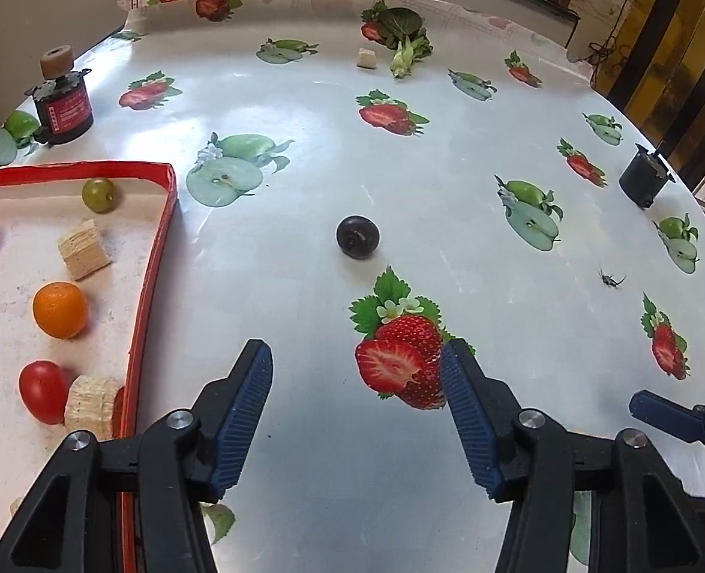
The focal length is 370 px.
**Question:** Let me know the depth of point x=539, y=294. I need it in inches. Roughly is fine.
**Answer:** 10 in

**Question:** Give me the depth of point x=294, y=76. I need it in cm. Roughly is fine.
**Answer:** 37 cm

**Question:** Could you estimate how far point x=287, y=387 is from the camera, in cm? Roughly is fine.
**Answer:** 19 cm

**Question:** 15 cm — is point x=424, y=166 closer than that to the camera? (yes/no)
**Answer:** no

